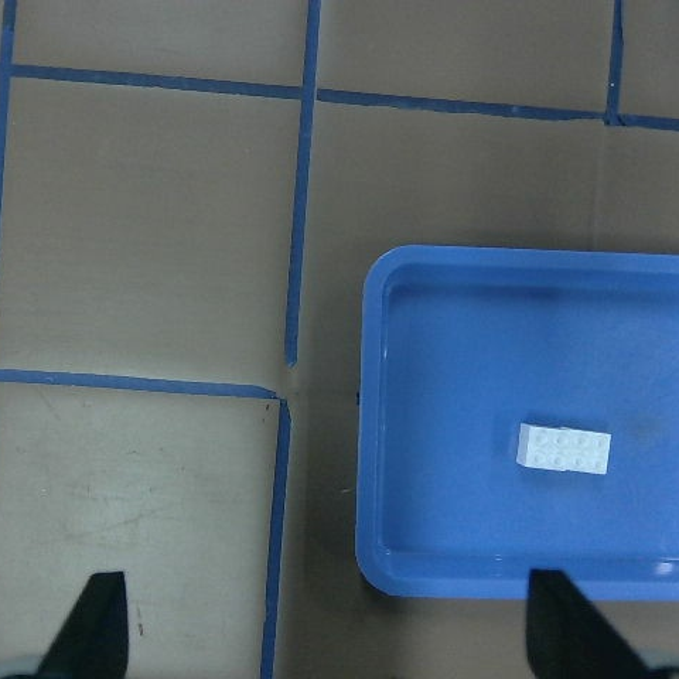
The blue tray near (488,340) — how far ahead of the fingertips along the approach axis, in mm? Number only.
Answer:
375
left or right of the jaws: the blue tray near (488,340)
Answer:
right
